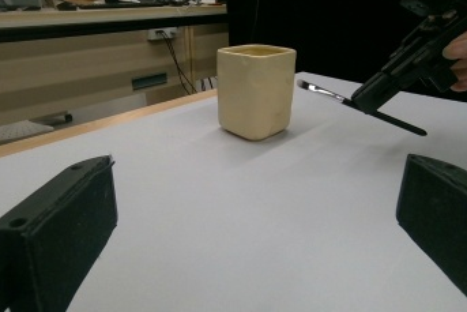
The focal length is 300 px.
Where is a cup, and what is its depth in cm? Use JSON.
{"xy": [256, 66], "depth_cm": 34.3}
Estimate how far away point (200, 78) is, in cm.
175.4
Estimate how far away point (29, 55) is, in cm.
120.7
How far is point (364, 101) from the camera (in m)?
0.312
